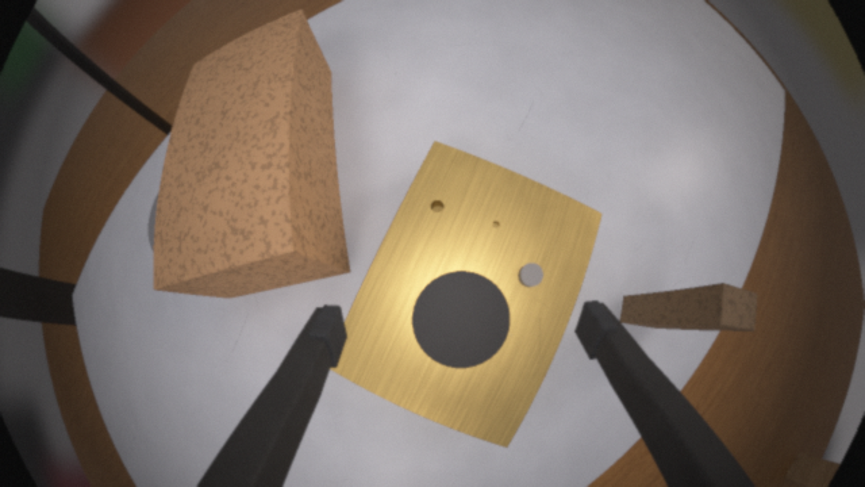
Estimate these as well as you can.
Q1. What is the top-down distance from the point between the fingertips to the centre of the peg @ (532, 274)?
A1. 43 millimeters

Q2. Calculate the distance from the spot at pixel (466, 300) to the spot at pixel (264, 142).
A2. 134 millimeters

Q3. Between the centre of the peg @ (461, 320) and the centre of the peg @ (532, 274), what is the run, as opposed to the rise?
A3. 43 millimeters

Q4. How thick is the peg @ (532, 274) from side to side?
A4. 12 millimeters

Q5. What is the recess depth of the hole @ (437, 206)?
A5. 10 millimeters

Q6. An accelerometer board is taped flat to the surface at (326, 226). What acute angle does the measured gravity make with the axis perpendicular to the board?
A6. 90 degrees

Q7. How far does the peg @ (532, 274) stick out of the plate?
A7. 6 millimeters

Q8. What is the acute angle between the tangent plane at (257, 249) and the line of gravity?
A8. 90 degrees

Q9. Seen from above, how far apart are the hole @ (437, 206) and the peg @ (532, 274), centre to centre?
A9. 63 millimeters

